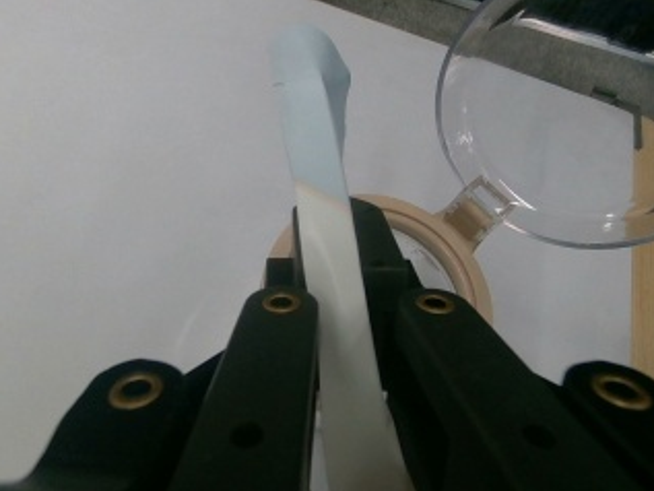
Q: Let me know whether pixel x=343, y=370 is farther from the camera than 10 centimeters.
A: No
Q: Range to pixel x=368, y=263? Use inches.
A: 3.8 inches
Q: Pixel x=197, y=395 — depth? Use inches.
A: 2.5 inches
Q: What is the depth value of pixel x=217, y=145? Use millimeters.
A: 273 millimeters
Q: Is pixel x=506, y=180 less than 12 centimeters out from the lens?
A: No
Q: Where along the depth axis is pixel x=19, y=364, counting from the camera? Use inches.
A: 8.0 inches
